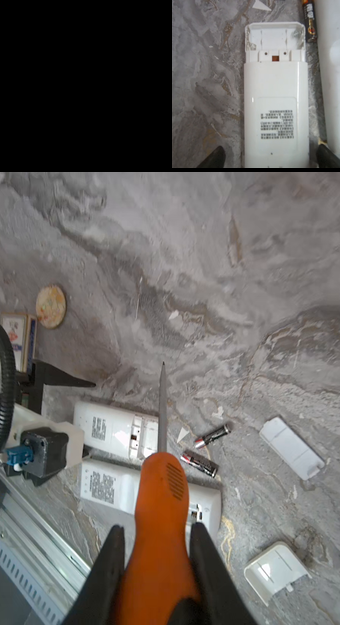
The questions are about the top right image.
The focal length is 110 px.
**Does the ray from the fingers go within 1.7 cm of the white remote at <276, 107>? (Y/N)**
N

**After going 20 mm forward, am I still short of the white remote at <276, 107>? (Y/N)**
N

